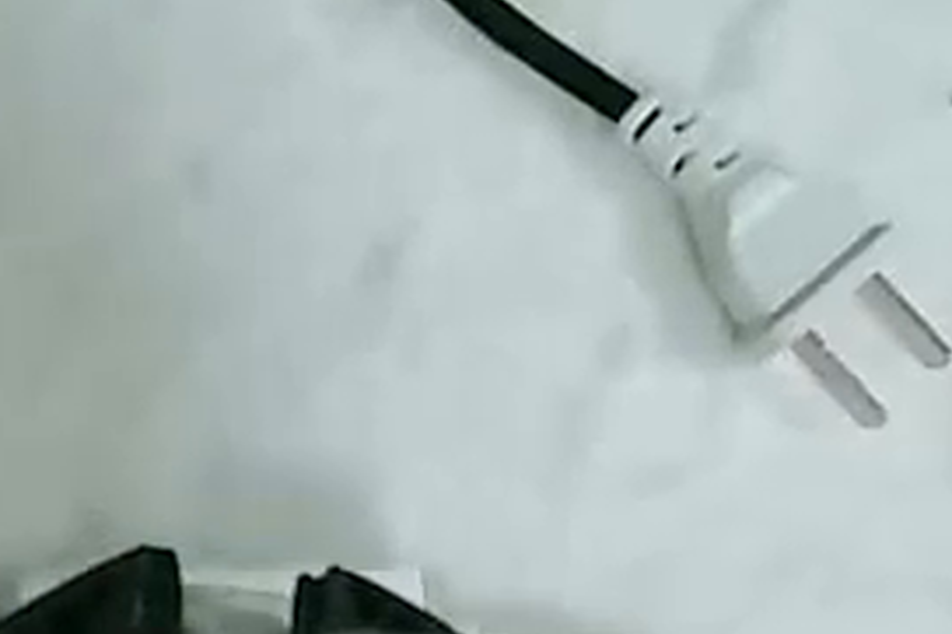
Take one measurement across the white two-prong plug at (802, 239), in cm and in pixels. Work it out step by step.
Actual size: about 2.2 cm
Edge pixels: (710, 292), (859, 207)
Apparent size = sqrt((859 - 710)^2 + (292 - 207)^2) = 172 px
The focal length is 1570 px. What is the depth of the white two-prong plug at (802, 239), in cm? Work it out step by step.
Distance from the camera = focal length * actual size / apparent size = 1570 * 2.2 / 172 = 20.1 cm
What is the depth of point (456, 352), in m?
0.209
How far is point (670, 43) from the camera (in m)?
0.221
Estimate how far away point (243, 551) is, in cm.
20.1
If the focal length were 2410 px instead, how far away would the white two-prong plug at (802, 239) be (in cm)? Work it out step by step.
Distance from the camera = focal length * actual size / apparent size = 2410 * 2.2 / 172 = 30.8 cm
